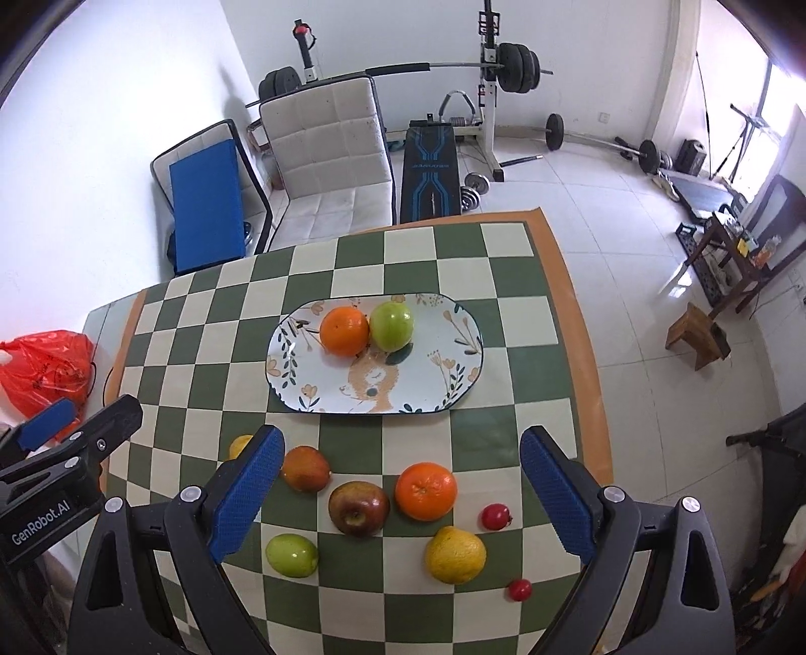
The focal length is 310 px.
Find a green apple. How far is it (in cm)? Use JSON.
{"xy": [392, 325], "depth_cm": 34.6}
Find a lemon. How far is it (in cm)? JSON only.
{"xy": [455, 554], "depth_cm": 23.4}
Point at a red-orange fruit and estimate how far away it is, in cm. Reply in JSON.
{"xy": [305, 469], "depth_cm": 28.9}
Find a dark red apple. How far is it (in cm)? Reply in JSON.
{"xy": [359, 508], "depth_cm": 26.2}
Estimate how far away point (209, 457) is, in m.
0.351
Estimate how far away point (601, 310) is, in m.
1.120
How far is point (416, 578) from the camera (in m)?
0.266
